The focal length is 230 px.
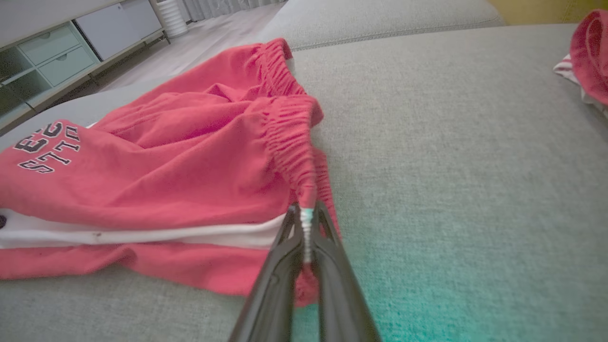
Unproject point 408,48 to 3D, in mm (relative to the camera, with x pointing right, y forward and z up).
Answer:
(111, 247, 152)

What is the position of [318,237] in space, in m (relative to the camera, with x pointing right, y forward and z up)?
(0.004, 0.078, -0.016)

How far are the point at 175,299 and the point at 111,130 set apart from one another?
13.8 cm

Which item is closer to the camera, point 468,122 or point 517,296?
point 517,296

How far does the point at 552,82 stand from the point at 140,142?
0.298m

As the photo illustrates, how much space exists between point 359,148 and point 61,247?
192 millimetres

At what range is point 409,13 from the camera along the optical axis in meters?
0.438

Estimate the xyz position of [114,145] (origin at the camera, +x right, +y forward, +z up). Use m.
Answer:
(-0.123, 0.149, 0.029)

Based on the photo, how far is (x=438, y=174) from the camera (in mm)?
126

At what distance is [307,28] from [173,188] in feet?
1.667

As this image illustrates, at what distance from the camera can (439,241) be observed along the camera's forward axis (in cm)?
10.5

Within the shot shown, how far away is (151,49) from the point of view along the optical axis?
253.7cm

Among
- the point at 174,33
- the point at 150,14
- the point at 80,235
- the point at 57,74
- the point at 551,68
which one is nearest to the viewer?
the point at 80,235

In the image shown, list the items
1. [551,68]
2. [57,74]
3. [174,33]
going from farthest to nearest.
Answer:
[174,33] > [57,74] > [551,68]

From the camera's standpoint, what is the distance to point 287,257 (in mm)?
73

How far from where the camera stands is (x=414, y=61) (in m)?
0.219

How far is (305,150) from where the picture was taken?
0.099 metres

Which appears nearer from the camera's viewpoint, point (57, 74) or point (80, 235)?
point (80, 235)

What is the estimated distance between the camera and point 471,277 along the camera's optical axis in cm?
9.3

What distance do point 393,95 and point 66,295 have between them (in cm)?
25.3

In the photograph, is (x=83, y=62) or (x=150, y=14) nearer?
(x=83, y=62)

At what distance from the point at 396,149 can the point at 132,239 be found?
0.513ft

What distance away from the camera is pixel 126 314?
0.376 ft
